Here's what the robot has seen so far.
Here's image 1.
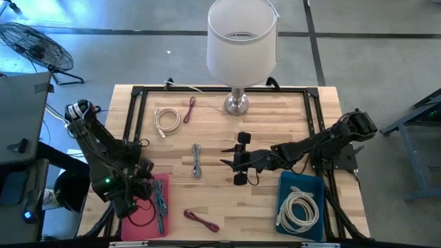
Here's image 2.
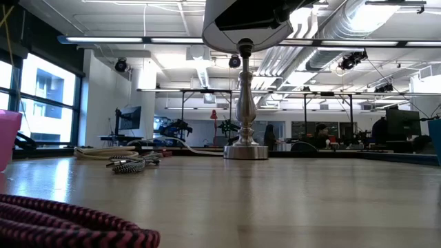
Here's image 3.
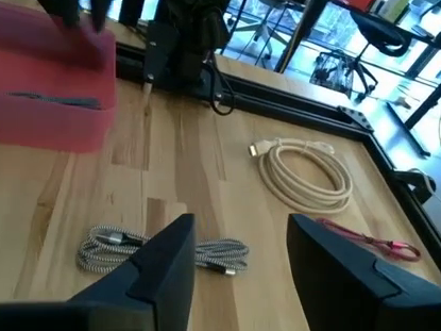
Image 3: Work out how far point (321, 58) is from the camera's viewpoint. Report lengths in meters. 3.365
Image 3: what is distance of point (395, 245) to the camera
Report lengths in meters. 0.454
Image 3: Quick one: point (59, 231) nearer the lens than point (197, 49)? Yes.
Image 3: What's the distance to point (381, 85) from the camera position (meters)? 3.575
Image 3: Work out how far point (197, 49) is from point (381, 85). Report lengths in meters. 3.568
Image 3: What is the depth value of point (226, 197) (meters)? 0.421
